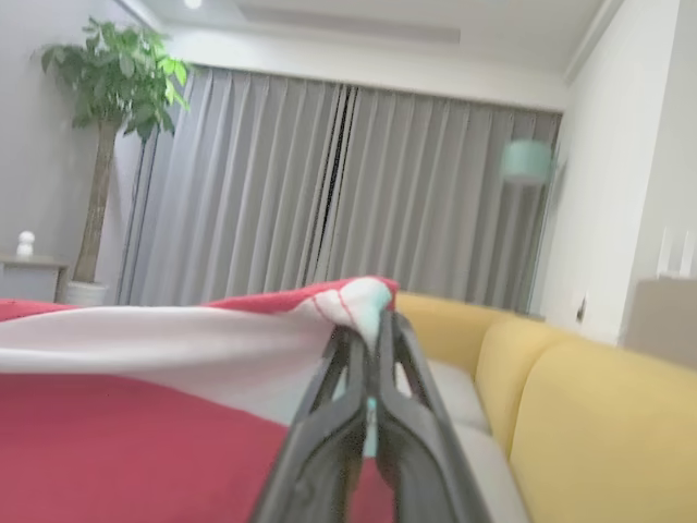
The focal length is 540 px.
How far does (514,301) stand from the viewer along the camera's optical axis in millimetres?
3583

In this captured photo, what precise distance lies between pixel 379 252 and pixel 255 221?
0.928 meters

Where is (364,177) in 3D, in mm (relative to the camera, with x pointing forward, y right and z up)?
(3822, 113, 593)

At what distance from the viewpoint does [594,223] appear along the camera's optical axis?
89.95 inches

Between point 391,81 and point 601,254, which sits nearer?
point 601,254

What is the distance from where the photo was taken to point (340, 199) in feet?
12.583

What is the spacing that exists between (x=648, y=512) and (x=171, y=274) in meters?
3.753

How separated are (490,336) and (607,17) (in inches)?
68.61

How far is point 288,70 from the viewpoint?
3.913 meters

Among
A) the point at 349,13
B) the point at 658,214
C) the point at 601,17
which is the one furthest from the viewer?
the point at 349,13

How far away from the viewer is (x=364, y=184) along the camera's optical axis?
150.30 inches

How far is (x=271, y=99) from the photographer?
3.964 meters

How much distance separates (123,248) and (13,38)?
1.583 m

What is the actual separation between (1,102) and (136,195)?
4.231 ft

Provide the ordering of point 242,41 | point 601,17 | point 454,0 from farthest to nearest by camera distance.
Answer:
point 242,41 > point 454,0 > point 601,17

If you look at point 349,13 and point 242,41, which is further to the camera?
point 242,41

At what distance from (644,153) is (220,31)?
3210 mm

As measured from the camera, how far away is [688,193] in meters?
1.690

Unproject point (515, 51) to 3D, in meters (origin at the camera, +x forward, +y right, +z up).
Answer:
(3.540, 1.096, 1.373)

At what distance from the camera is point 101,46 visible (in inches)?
127.14

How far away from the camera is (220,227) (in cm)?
395.1

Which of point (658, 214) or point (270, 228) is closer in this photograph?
point (658, 214)

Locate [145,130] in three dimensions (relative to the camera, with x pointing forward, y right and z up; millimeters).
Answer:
(3316, -1223, 789)
